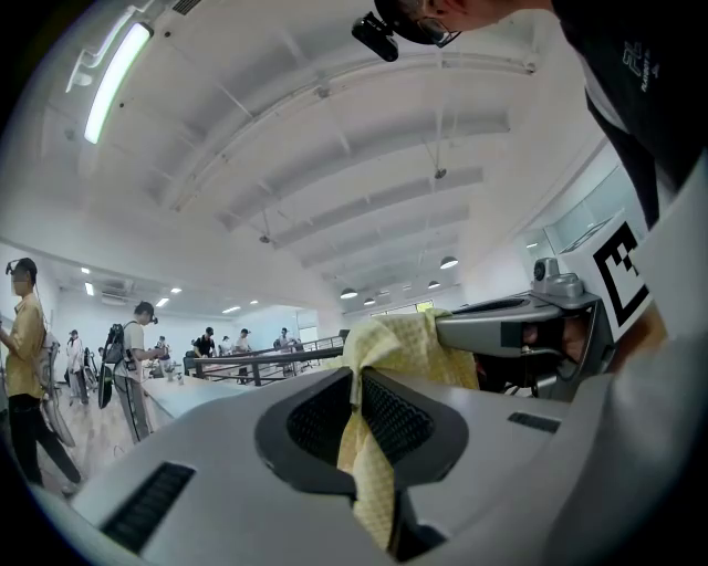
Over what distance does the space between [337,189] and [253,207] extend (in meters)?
1.696

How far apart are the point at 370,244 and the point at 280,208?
108.20 inches

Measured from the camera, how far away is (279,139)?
5.834 feet

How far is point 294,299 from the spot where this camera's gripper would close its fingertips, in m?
5.131

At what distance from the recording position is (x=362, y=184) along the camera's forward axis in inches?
118.07

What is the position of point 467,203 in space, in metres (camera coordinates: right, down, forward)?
(3.259, -2.239, 3.869)

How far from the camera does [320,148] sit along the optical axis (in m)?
2.096

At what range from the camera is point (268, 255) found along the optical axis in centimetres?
414.1

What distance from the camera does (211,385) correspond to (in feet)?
4.437

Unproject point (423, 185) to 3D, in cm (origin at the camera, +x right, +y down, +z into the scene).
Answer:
(158.6, -217.9, 320.7)

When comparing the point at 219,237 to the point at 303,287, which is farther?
the point at 303,287

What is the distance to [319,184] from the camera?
2.780 m

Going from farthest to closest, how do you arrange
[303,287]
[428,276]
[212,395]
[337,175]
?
[428,276] → [303,287] → [337,175] → [212,395]

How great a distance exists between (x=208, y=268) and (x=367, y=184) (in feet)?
11.599

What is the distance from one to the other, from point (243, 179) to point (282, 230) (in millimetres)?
1716

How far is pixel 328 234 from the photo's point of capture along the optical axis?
4430 mm

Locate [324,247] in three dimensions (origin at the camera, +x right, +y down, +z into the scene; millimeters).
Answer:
(-822, -1114, 4996)

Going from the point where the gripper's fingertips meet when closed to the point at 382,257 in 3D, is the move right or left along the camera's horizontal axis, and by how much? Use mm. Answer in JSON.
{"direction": "right", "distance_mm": 1092}

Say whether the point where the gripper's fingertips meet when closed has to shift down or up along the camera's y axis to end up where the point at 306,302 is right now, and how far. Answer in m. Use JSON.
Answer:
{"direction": "down", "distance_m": 0.582}

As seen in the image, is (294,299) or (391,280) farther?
(391,280)

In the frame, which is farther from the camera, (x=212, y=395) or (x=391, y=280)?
(x=391, y=280)

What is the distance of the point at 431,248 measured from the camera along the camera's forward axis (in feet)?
18.725

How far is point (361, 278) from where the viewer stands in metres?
6.872

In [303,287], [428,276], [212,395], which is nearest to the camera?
[212,395]

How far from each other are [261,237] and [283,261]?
6.596 feet

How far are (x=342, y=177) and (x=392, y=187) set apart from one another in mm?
1126

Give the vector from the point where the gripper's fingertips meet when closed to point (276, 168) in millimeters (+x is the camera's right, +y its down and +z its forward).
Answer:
(-1220, -1904, 2121)
